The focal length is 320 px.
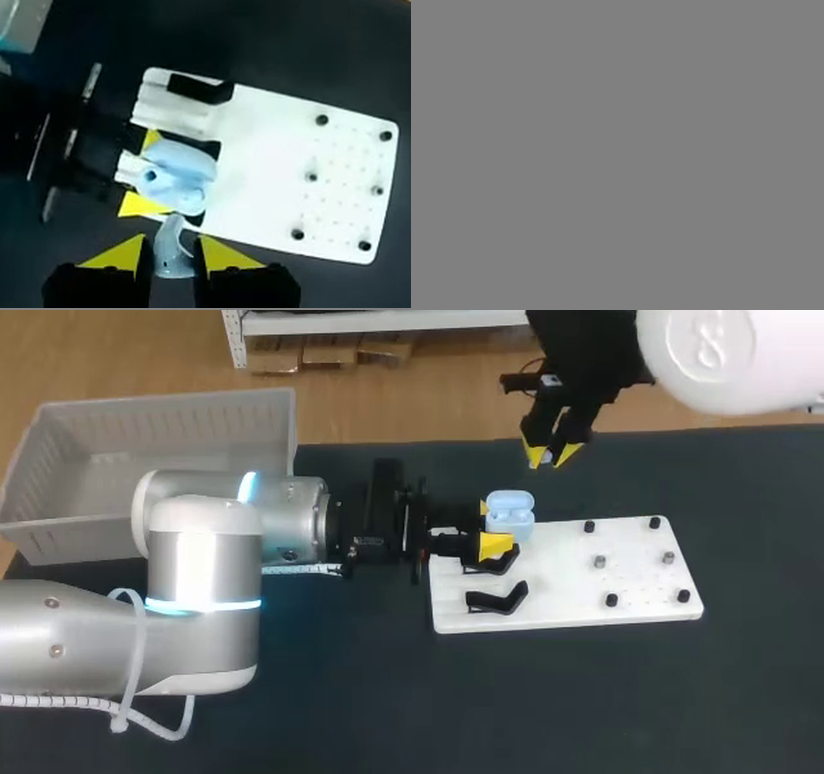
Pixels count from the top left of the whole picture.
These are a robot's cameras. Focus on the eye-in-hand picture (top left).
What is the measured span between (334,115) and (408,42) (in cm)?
15.6

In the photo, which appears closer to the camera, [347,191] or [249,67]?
[347,191]

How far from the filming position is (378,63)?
12.79 inches

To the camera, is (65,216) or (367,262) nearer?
(367,262)

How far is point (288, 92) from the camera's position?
12.94 inches

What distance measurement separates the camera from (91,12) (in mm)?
357

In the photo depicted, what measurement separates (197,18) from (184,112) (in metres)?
0.12

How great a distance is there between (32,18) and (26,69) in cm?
6.8

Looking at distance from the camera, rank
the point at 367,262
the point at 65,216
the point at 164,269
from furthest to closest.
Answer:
the point at 65,216 → the point at 367,262 → the point at 164,269

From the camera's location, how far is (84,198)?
0.33 m

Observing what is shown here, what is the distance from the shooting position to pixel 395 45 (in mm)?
325

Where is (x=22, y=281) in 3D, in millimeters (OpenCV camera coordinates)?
(-223, 167, 324)

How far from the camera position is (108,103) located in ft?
1.12

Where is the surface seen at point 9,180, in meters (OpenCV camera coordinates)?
(-0.242, 0.038, 0.339)

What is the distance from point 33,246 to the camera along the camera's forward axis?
0.33m

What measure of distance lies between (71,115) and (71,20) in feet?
0.69

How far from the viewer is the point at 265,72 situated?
13.11 inches

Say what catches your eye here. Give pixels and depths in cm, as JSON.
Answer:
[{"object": "small pale earbud", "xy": [172, 255], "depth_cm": 10.3}]
